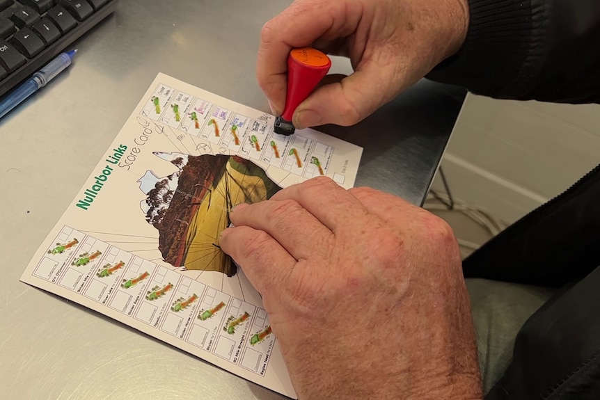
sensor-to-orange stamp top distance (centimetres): 50.2
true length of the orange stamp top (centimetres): 2.7
